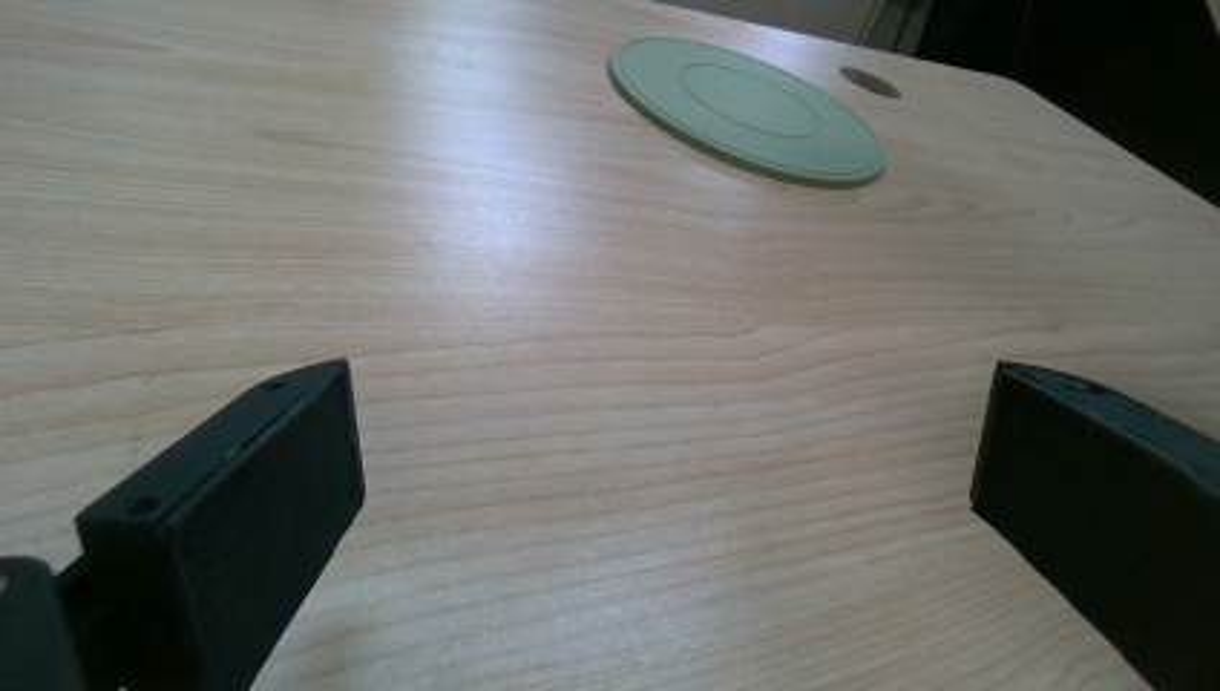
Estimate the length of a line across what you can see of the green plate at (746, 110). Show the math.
Real span ≈ 15.3 cm
Edges: (611, 58), (881, 166)
Span in pixels = sqrt((881 - 611)^2 + (166 - 58)^2) = 291 px
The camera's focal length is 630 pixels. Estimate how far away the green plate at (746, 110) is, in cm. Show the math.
Distance = focal length * real span / span in pixels = 630 * 15.3 / 291 = 33.1 cm
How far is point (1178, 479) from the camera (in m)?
0.06
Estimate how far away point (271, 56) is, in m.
0.24
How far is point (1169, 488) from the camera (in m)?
0.07
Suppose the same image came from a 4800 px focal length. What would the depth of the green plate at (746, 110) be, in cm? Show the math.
Distance = focal length * real span / span in pixels = 4800 * 15.3 / 291 = 252.4 cm
